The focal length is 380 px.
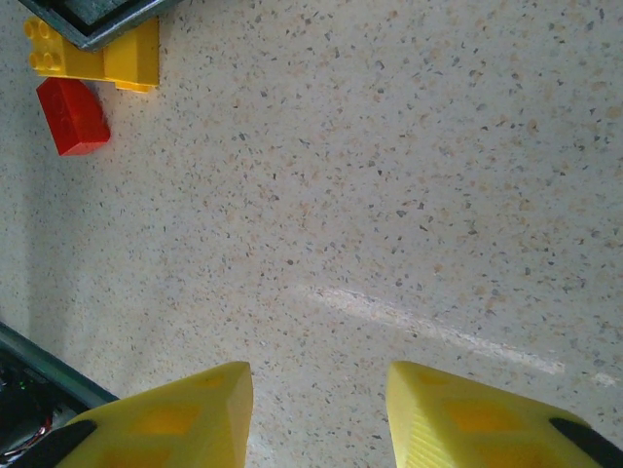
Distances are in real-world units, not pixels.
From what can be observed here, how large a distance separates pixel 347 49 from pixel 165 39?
0.387 ft

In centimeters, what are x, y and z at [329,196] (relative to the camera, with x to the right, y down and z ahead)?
(0.8, -2.1, 19.2)

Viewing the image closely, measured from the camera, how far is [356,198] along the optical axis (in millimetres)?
185

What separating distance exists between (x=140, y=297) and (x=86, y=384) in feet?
0.588

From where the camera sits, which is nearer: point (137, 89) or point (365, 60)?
point (365, 60)

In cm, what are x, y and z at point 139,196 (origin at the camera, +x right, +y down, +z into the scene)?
(-12.3, -2.9, 27.0)

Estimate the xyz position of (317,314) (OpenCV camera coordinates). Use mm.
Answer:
(3, 43, 215)

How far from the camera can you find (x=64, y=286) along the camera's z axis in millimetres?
362

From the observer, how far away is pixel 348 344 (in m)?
0.209

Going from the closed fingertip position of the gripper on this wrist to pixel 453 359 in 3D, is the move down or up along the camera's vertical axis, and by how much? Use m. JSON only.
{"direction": "down", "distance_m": 0.023}

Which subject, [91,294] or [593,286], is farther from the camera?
[91,294]

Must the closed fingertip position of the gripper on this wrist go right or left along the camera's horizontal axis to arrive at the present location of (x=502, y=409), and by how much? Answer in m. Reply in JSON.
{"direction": "right", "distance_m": 0.032}

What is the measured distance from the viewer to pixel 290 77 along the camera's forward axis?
18.6cm

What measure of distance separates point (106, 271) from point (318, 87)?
0.244m

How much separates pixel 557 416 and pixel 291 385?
19.6 cm

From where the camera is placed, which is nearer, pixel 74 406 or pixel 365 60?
pixel 365 60

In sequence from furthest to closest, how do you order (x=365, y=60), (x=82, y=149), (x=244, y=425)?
(x=82, y=149) → (x=365, y=60) → (x=244, y=425)

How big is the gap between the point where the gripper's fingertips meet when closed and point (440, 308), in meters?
0.102

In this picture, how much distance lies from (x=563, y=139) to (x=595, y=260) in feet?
0.154

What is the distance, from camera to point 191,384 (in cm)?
7.6

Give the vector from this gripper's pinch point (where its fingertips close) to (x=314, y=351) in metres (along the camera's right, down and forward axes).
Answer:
(0.000, 0.032, 0.130)

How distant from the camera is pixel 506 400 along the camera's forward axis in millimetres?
69

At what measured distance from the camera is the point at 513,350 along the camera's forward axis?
0.165 m

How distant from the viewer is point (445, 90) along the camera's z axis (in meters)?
0.153

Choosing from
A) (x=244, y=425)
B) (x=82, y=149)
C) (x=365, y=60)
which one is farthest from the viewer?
(x=82, y=149)

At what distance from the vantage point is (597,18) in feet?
0.409
